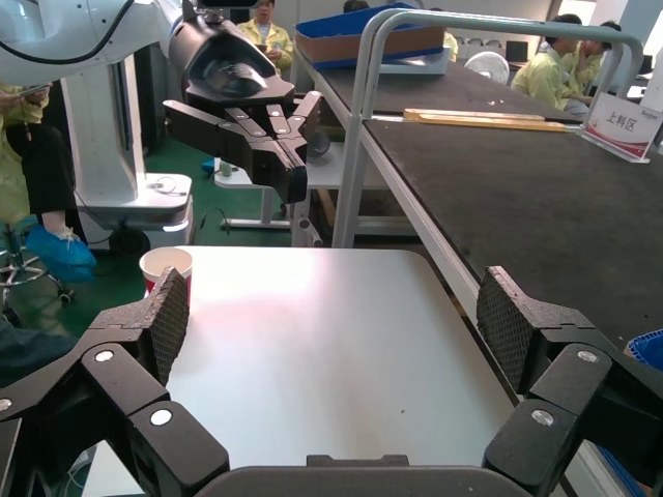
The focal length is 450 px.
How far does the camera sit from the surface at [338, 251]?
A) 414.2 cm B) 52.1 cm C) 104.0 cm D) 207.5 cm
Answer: C
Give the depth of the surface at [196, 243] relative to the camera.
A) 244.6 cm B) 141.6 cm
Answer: A
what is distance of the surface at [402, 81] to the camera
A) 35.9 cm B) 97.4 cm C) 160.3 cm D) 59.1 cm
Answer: C
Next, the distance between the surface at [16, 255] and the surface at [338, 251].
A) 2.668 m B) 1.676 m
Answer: B
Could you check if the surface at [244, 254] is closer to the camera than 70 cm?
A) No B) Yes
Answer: A
